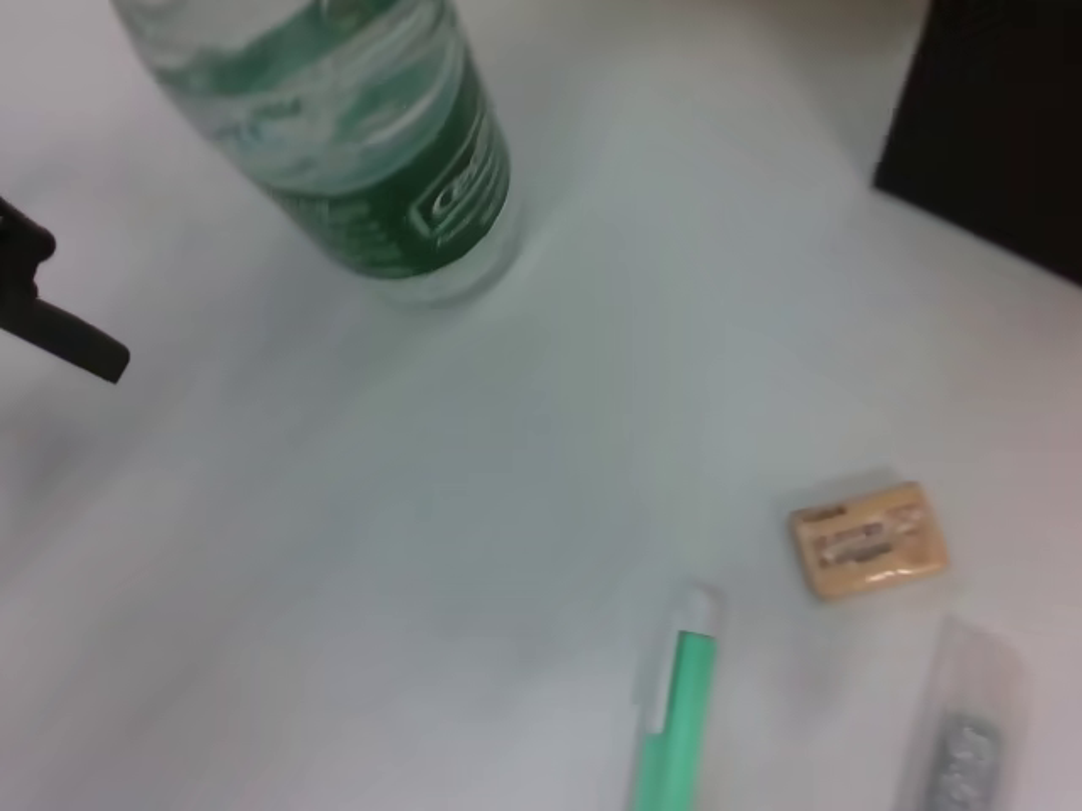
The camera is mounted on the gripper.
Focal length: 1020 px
The real-world width of the tan eraser is close to 22 millimeters.
The bottle seen at <347, 105> sits 194 millimeters from the camera.
At its longest, the tan eraser measures roughly 32 millimeters.
